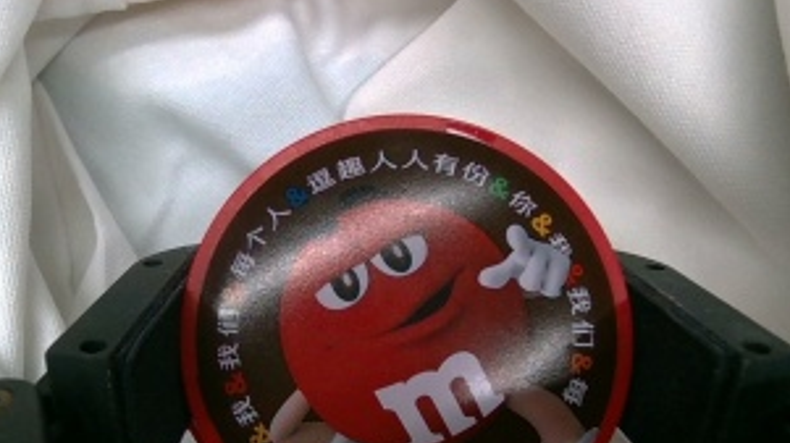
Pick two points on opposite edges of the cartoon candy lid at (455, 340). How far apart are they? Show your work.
Actual span ≈ 6.0 cm
Edges: (185, 340), (628, 340)
Span in pixels = 628 − 185 = 443 px
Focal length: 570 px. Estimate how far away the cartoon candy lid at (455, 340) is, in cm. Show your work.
Distance = focal length × actual span ÷ span in pixels = 570 × 6.0 ÷ 443 = 7.7 cm
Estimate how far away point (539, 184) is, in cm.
7.5
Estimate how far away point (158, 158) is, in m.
0.17
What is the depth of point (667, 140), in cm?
13.0
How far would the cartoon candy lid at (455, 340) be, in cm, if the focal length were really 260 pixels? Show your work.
Distance = focal length × actual span ÷ span in pixels = 260 × 6.0 ÷ 443 = 3.5 cm
